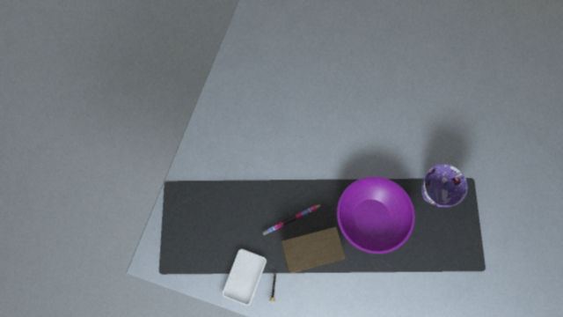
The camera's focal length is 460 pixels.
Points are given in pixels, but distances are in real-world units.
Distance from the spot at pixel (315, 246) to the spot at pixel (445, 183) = 13.1 inches
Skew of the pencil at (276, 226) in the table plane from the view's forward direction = 64 degrees
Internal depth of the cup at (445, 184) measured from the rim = 2.7 inches
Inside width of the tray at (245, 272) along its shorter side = 2.3 inches
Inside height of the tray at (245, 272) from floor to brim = 0.3 inches
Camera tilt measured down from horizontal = 74 degrees
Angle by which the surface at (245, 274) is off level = 0 degrees
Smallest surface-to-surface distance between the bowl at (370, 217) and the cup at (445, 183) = 1.2 inches
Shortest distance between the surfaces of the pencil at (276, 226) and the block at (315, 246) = 1.3 inches
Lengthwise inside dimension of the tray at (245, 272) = 3.9 inches
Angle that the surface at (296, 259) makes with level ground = 0 degrees
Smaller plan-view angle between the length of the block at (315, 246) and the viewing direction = 76 degrees
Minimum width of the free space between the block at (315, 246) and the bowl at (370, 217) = 0.3 inches
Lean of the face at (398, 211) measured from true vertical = 51 degrees
